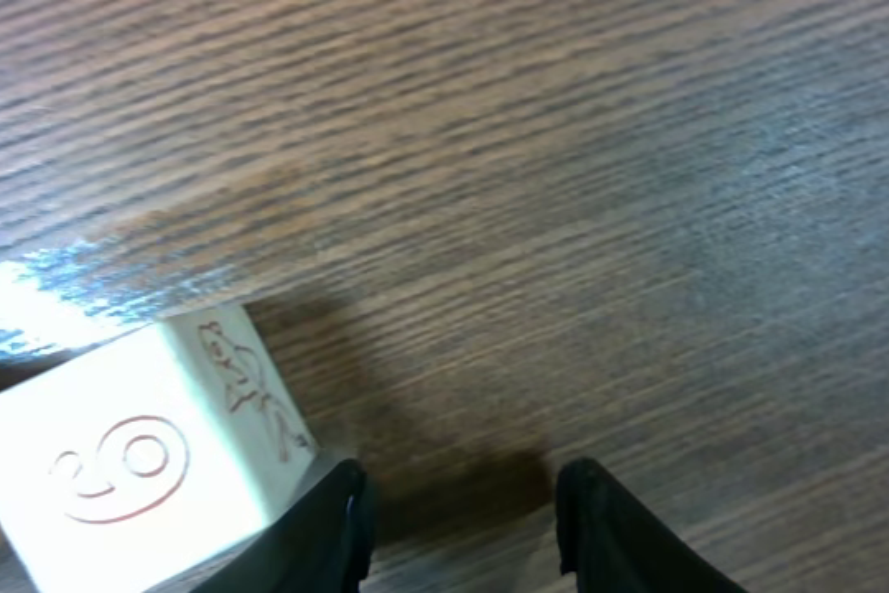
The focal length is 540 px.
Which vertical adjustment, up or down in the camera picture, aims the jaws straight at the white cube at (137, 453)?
up
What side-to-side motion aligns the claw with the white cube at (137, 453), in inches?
1.6 left
